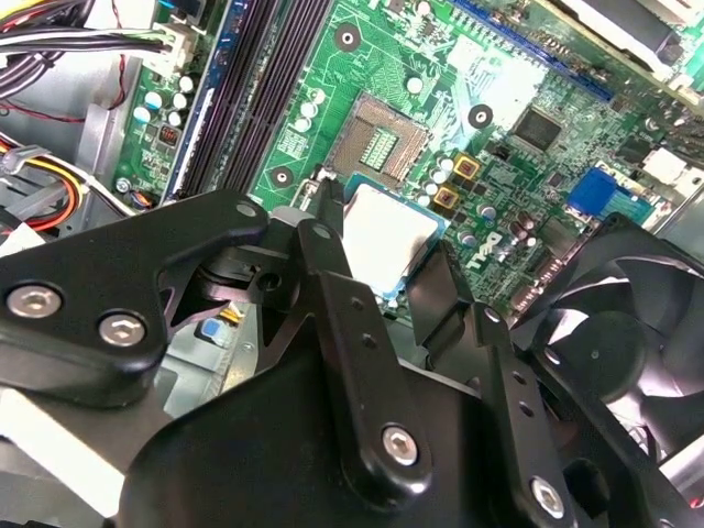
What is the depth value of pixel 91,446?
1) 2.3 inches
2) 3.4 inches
1)
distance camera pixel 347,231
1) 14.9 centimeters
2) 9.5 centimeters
1)
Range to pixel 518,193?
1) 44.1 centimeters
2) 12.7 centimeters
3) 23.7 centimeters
3)
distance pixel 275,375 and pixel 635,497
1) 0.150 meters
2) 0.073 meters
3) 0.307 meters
2)
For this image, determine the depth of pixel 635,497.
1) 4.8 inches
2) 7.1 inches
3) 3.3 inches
3)
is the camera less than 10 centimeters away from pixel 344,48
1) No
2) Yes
1)
